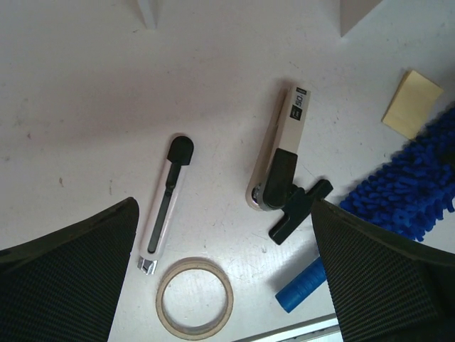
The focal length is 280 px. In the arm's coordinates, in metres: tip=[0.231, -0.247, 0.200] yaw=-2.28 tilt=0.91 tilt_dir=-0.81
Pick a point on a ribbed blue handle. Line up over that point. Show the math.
Ribbed blue handle: pixel (308, 281)
Spot straight below the gripper: (205, 189)
Gap right in the picture ~ 0.118 m
Gap up in the picture ~ -0.105 m
Picture right, in the arm's axes = (cos(yaw), sin(yaw)) = (cos(-2.28), sin(-2.28)) = (-0.651, -0.759)
Picture up, in the arm's axes = (-sin(yaw), cos(yaw)) = (0.759, -0.651)
Move = gap right * picture right + gap up * picture up = 0.118 * (-0.651, -0.759) + (-0.105) * (0.759, -0.651) = (-0.157, -0.021) m
New position = tip + move = (0.231, -0.247) + (-0.157, -0.021) = (0.074, -0.268) m
Length of the move = sqrt((-0.157)**2 + (-0.021)**2) = 0.158 m
Lined up already (within 0.02 m)? 0.158 >= 0.02, so no
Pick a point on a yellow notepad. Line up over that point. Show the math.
Yellow notepad: pixel (416, 95)
Spot straight below the gripper: (205, 189)
Gap right in the picture ~ 0.273 m
Gap up in the picture ~ 0.121 m
Picture right, in the arm's axes = (cos(yaw), sin(yaw)) = (cos(-2.28), sin(-2.28)) = (-0.651, -0.759)
Picture up, in the arm's axes = (-sin(yaw), cos(yaw)) = (0.759, -0.651)
Move = gap right * picture right + gap up * picture up = 0.273 * (-0.651, -0.759) + 0.121 * (0.759, -0.651) = (-0.086, -0.286) m
New position = tip + move = (0.231, -0.247) + (-0.086, -0.286) = (0.145, -0.533) m
Length of the move = sqrt((-0.086)**2 + (-0.286)**2) = 0.299 m
Lined up already (within 0.02 m)? 0.299 >= 0.02, so no
